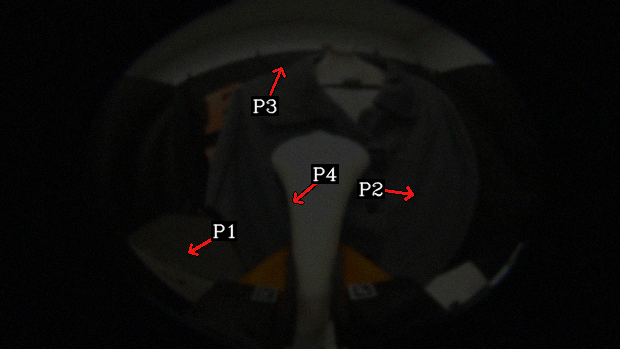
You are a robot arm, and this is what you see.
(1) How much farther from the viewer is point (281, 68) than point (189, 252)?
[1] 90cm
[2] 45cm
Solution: [2] 45cm
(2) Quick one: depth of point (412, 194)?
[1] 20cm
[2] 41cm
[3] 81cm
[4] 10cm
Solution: [1] 20cm
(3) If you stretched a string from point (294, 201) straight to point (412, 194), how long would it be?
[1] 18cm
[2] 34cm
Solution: [1] 18cm
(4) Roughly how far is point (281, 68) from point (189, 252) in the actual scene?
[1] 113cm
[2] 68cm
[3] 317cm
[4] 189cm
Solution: [1] 113cm
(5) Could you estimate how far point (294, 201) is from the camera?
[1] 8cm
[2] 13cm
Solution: [2] 13cm
